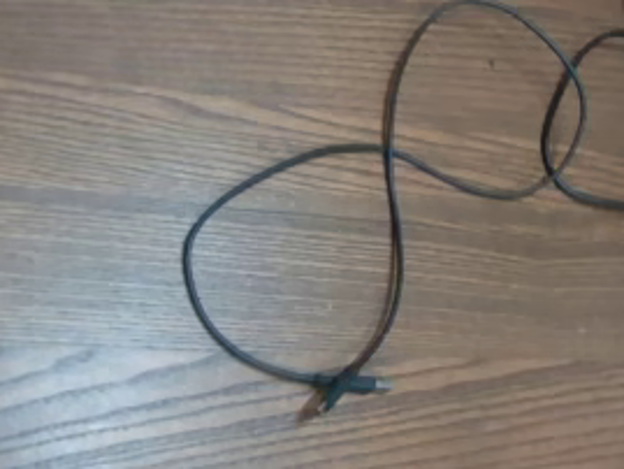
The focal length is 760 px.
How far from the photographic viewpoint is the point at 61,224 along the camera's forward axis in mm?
420

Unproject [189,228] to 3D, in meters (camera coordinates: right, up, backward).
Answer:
(-0.074, 0.003, -0.450)

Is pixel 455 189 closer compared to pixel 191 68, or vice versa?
pixel 191 68

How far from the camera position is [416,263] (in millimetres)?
506

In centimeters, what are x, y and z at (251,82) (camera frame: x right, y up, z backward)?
(-4.0, 9.8, -49.6)

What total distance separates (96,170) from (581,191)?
14.06 inches

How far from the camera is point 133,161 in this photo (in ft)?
1.470

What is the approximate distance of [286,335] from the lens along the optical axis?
454 millimetres

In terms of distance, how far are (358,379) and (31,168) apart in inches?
9.05

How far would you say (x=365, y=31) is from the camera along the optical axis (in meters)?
0.546

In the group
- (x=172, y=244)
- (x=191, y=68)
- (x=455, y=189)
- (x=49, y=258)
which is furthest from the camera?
(x=455, y=189)

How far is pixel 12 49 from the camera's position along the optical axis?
43.9 centimetres

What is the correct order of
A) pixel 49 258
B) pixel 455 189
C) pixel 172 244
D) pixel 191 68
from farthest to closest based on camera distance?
pixel 455 189 → pixel 191 68 → pixel 172 244 → pixel 49 258

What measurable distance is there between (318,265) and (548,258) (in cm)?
18.1

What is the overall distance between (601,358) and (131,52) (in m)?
0.384

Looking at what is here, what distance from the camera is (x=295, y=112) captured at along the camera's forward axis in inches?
19.81

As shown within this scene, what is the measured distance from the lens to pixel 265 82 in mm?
501

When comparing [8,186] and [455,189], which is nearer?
[8,186]

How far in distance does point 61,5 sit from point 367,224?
0.768 feet

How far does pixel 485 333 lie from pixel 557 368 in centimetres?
6.1

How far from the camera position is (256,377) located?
439 millimetres

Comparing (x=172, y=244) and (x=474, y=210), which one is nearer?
(x=172, y=244)

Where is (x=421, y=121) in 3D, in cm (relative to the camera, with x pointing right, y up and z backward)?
(7.5, 7.8, -54.2)
